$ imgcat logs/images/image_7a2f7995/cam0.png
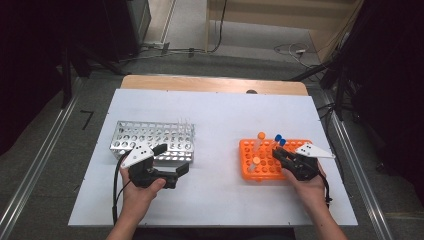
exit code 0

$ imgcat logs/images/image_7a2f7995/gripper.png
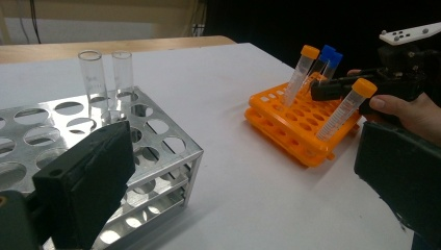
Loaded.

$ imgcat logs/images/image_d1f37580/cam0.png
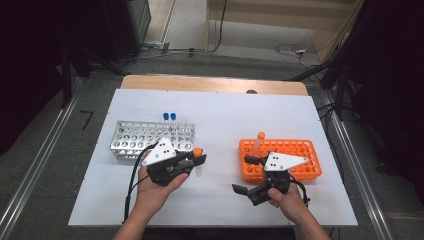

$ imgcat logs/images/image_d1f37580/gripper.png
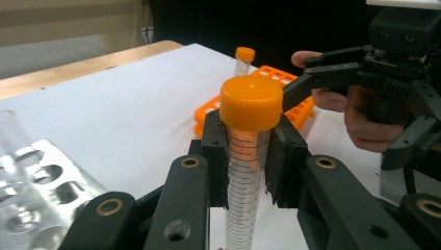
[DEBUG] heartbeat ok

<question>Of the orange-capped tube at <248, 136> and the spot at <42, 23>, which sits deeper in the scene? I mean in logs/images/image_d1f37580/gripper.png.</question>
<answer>The spot at <42, 23> is farther.</answer>
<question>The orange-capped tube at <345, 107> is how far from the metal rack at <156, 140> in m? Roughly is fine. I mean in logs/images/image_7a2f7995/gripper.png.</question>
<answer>Roughly 0.20m.</answer>
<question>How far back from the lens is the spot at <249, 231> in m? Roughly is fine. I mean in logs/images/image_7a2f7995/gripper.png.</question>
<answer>It's roughly 0.21m from the lens.</answer>
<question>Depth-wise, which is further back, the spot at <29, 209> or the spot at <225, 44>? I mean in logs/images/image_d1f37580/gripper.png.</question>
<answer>The spot at <225, 44>, I'd say.</answer>
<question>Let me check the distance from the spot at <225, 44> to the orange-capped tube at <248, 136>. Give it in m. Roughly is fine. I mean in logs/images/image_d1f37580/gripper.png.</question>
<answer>Estimated: 1.29m.</answer>
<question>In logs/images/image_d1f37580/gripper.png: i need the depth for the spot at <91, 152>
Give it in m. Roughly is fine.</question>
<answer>It's roughly 0.27m from the lens.</answer>
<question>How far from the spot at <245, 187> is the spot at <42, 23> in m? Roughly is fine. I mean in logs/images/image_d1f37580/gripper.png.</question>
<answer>Around 1.67m, point to point.</answer>
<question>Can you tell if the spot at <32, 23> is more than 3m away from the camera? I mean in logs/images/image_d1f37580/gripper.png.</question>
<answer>Nope.</answer>
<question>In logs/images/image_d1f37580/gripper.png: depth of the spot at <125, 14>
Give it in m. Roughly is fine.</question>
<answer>Roughly 1.64m from the viewpoint.</answer>
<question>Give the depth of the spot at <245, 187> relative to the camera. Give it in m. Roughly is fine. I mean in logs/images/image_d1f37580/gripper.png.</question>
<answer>That's 0.10m.</answer>
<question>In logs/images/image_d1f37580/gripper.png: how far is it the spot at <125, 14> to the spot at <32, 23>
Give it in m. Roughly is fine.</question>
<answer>Just about 0.58m.</answer>
